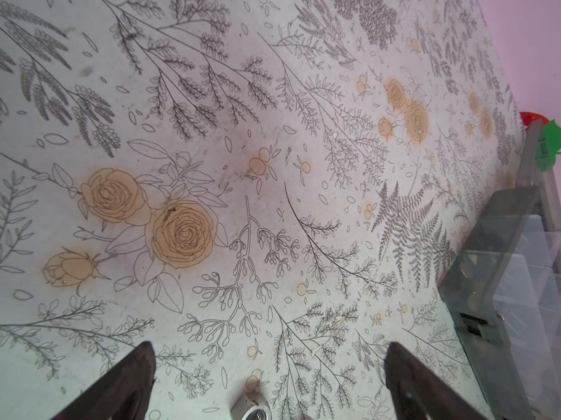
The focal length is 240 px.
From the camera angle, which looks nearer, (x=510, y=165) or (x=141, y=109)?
(x=141, y=109)

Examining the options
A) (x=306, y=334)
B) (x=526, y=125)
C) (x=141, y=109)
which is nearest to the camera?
(x=141, y=109)

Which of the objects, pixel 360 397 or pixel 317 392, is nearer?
pixel 317 392

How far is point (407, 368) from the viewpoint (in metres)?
0.08

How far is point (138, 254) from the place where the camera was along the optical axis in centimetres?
12.9

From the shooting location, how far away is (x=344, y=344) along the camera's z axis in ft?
0.67

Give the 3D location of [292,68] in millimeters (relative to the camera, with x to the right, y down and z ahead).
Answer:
(9, -102, 188)

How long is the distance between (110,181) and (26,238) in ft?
0.14

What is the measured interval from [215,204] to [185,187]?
0.069ft

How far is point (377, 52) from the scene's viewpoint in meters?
0.24

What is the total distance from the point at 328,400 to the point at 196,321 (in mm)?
136

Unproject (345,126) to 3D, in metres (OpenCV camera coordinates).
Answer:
(0.057, -0.069, 0.214)

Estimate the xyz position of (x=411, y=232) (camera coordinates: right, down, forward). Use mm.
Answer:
(141, 23, 259)

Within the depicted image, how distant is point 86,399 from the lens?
0.203 ft

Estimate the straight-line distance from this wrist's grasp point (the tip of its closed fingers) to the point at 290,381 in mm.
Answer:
109

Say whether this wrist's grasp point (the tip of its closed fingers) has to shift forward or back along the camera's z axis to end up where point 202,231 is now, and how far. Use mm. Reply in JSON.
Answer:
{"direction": "forward", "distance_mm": 56}

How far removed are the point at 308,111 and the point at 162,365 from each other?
0.635 ft

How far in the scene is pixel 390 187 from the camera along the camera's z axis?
0.798ft

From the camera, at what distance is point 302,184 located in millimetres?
188

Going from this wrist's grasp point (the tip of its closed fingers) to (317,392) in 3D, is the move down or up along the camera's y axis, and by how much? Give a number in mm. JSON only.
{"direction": "down", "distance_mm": 85}

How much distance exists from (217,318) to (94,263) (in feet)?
0.25

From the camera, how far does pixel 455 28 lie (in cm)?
31.7

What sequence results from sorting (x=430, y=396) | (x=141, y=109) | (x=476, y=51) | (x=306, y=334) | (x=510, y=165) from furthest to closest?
1. (x=510, y=165)
2. (x=476, y=51)
3. (x=306, y=334)
4. (x=141, y=109)
5. (x=430, y=396)

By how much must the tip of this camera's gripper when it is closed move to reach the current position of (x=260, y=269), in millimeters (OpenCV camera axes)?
(-11, -15, 75)

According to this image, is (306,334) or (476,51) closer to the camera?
(306,334)

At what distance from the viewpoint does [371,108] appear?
232 millimetres

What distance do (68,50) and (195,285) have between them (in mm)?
134
